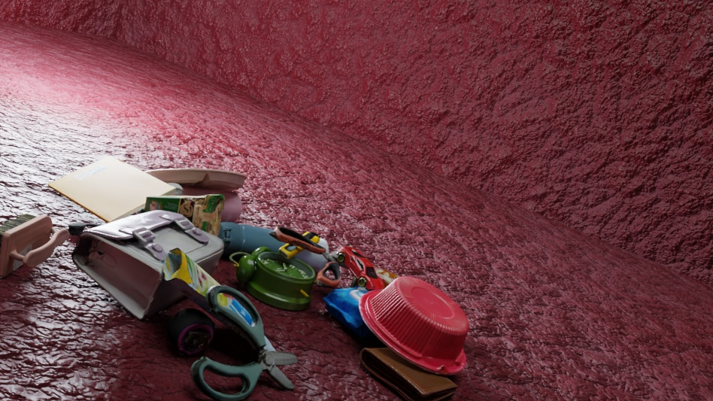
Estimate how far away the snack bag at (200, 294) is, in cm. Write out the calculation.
Edge pixels: (162, 268), (274, 350)
Actual span ≈ 18.5 cm
Span in the image = sqrt((274 - 162)^2 + (350 - 268)^2) = 139 px
Focal length ≈ 690 px
Depth = focal length * actual span / span in the image = 690 * 18.5 / 139 = 91.8 cm
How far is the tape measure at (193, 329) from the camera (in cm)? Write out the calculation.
Edge pixels: (190, 308), (190, 356)
Actual span ≈ 6.2 cm
Span in the image = 356 - 308 = 48 px
Depth = focal length * actual span / span in the image = 690 * 6.2 / 48 = 89.1 cm
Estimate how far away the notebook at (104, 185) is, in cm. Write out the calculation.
Edge pixels: (49, 184), (174, 189)
Actual span ≈ 22.8 cm
Span in the image = sqrt((174 - 49)^2 + (189 - 184)^2) = 125 px
Depth = focal length * actual span / span in the image = 690 * 22.8 / 125 = 125.9 cm
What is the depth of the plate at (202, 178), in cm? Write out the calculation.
Edge pixels: (148, 173), (245, 180)
Actual span ≈ 19.6 cm
Span in the image = sqrt((245 - 148)^2 + (180 - 173)^2) = 97 px
Depth = focal length * actual span / span in the image = 690 * 19.6 / 97 = 139.4 cm
